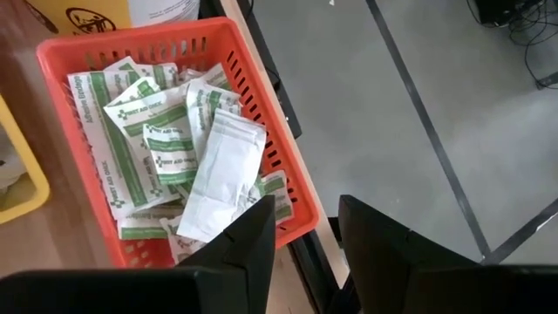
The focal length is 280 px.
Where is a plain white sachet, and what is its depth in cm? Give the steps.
Location: (229, 164)
Opposite edges: (198, 171), (250, 188)
Size in the image = sqrt((250 - 198)**2 + (188 - 171)**2) = 55 px
Actual size ~ 3.1 cm
Distance from the camera = focal length * actual size / size in the image = 280 * 3.1 / 55 = 15.8 cm
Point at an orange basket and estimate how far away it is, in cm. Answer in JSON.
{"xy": [202, 43], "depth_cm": 19.6}
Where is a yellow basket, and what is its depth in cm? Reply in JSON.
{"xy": [36, 194], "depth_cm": 12.9}
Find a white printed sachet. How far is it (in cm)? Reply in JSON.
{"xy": [134, 191], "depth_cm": 15.1}
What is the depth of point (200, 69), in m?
0.215
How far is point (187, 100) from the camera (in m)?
0.169
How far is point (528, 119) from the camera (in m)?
1.970
